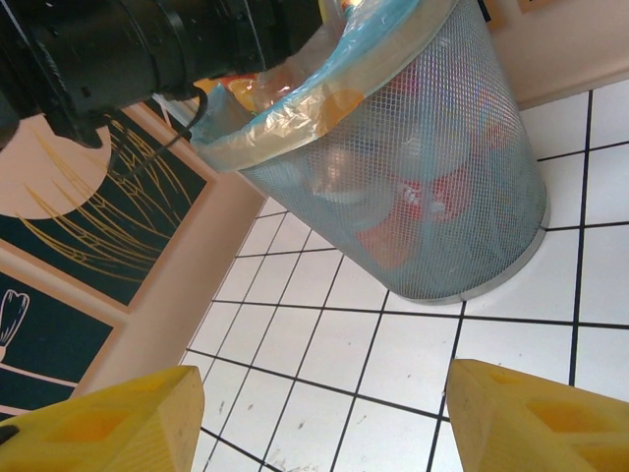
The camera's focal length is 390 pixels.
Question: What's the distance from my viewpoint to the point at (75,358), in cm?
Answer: 65.8 centimeters.

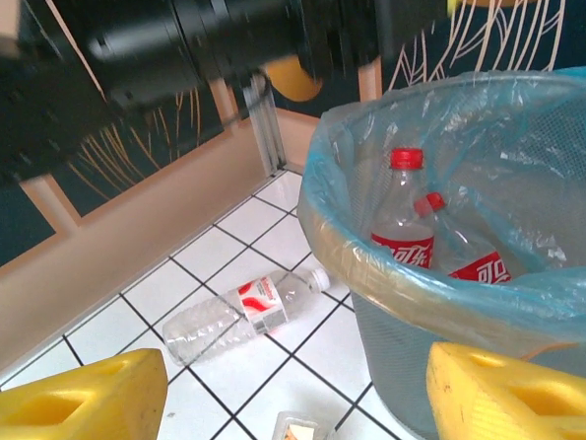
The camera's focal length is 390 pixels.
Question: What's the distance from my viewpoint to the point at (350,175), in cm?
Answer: 33.0 centimeters.

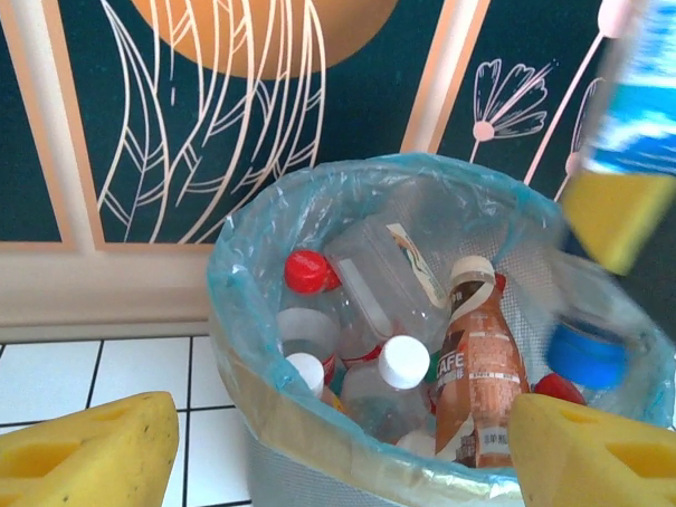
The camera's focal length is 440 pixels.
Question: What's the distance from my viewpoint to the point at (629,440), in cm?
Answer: 7.0 centimeters.

